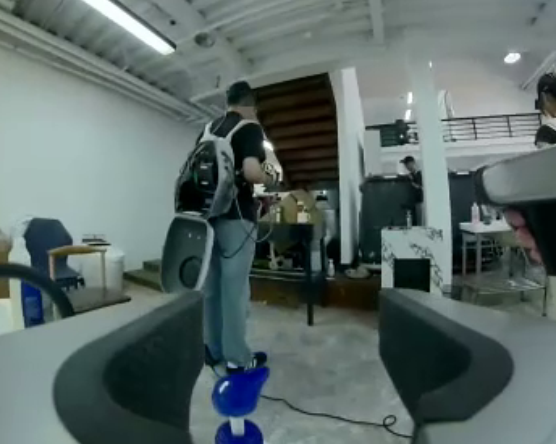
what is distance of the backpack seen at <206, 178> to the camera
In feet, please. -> approximately 4.1 feet
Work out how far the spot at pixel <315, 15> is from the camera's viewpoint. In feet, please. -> approximately 6.0 feet
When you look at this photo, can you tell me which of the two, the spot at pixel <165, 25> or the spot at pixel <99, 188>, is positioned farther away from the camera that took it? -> the spot at pixel <99, 188>
